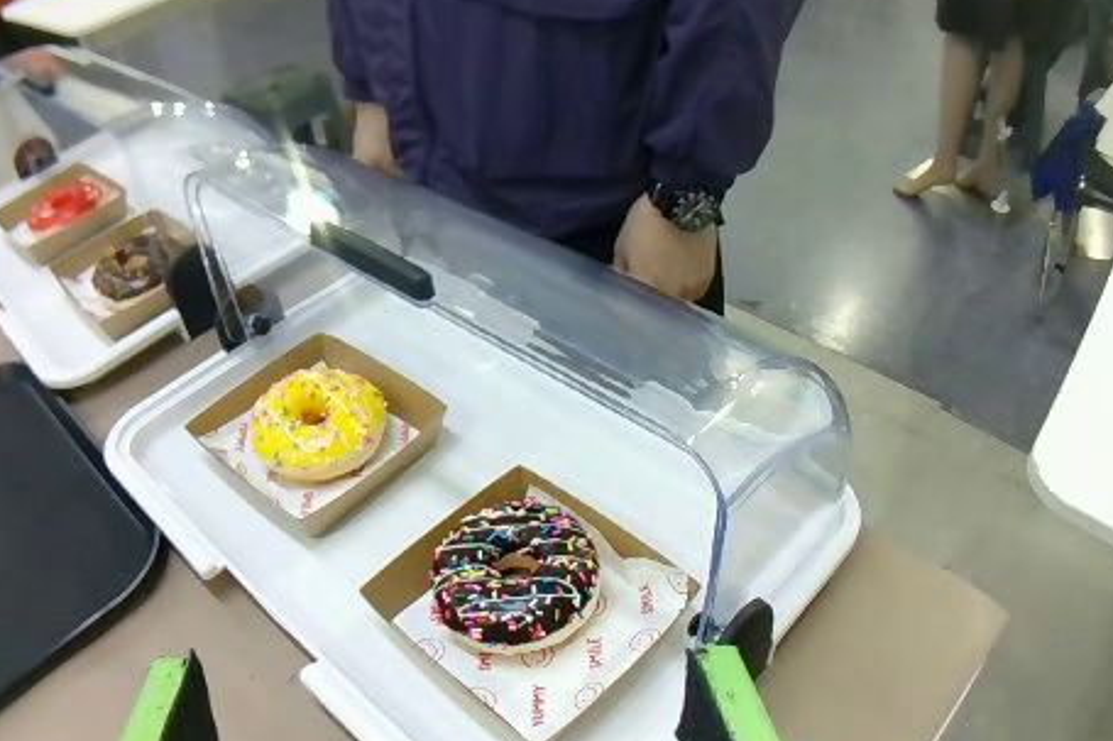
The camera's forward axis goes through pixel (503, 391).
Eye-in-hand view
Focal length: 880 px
1. Tell me the x, y and z of the yellow donut as seen from the camera, in centimeters, with x forward, y left, z up.
(60.4, 12.7, -2.0)
